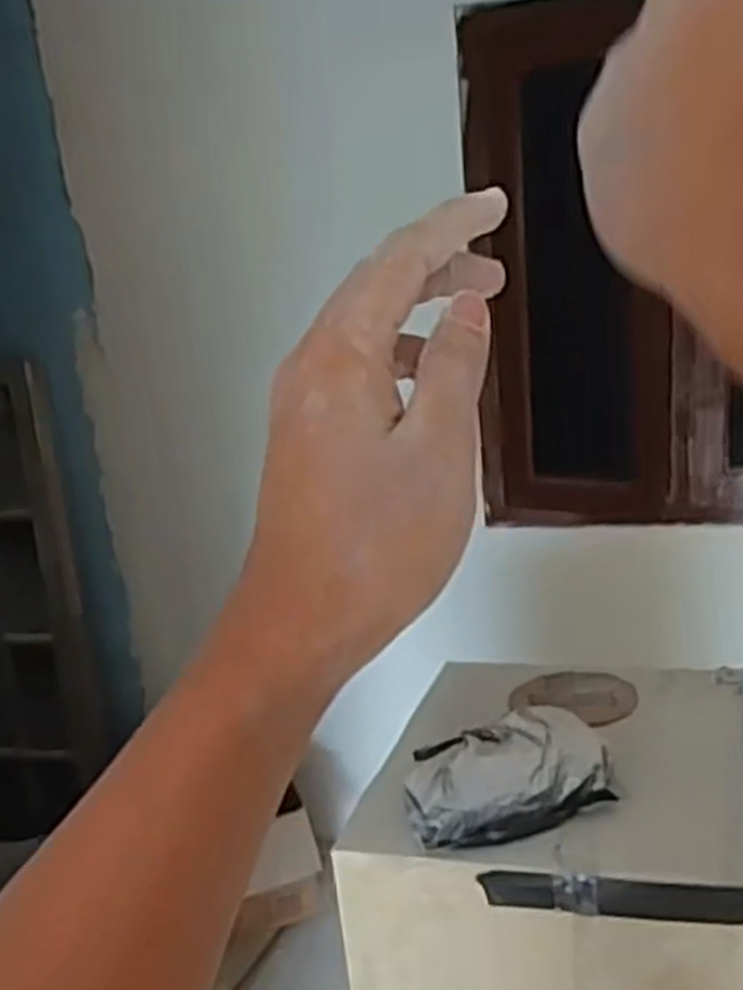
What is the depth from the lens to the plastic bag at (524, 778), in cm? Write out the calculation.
Opposite edges: (408, 822), (601, 740)
Physical size parallel to the image plane ~ 23.7 cm
Apparent size = sqrt((601 - 408)**2 + (822 - 740)**2) = 210 px
Focal length ~ 990 px
Depth = focal length * physical size / apparent size = 990 * 23.7 / 210 = 111.7 cm
